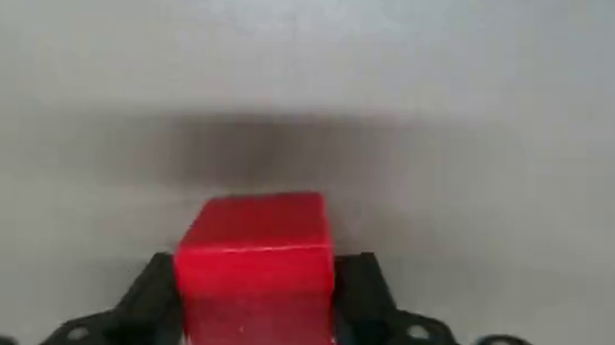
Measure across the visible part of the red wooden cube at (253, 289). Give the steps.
Physical size ≈ 4.3 cm
Edges: (180, 294), (334, 284)
Size in the image = √((334 - 180)² + (294 - 284)²) = 154 px
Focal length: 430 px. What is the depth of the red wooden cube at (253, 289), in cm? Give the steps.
Distance = focal length × physical size / size in the image = 430 × 4.3 / 154 = 12.0 cm
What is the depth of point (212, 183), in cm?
17.4
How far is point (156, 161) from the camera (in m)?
0.17
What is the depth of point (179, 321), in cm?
12.0
